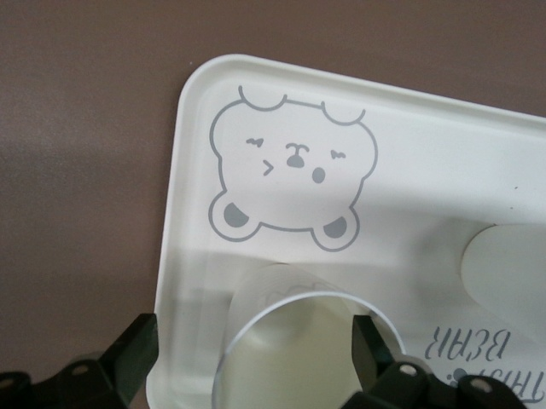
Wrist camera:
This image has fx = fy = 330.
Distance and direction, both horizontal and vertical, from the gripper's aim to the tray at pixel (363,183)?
Right by 2.6 inches, then up by 2.9 inches
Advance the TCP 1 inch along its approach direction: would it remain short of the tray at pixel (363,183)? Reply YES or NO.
YES
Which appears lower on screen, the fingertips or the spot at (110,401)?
The spot at (110,401)
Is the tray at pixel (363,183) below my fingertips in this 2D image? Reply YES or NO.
NO
